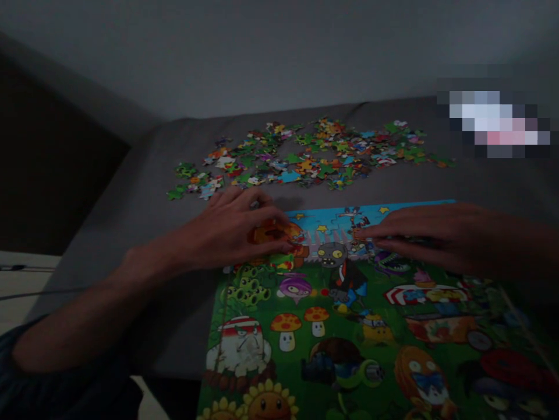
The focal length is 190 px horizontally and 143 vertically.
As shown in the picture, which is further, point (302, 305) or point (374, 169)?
point (374, 169)

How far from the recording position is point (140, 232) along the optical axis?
0.245 metres

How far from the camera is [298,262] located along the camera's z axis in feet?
0.709

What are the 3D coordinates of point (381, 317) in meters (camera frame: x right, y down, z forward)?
(0.097, 0.137, 0.170)

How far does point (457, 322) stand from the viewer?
0.156 m

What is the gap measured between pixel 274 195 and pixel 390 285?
20.3cm

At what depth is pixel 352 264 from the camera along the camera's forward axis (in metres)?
0.203

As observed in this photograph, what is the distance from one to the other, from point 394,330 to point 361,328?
0.030 meters

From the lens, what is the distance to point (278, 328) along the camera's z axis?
0.182m

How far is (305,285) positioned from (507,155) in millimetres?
364

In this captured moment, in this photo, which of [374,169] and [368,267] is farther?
[374,169]

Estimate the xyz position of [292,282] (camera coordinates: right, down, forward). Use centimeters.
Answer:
(1.4, 10.6, 20.4)

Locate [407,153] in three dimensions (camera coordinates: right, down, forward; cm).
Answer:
(19.2, -11.3, 26.6)

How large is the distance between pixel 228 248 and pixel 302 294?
0.102 meters

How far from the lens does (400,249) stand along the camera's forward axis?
6.13 inches

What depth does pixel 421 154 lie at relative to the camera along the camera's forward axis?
0.263 m

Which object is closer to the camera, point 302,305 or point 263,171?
point 302,305

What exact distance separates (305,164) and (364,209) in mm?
130

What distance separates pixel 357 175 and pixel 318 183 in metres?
0.059

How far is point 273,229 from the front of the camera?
0.811ft

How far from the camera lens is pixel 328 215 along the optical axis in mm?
241
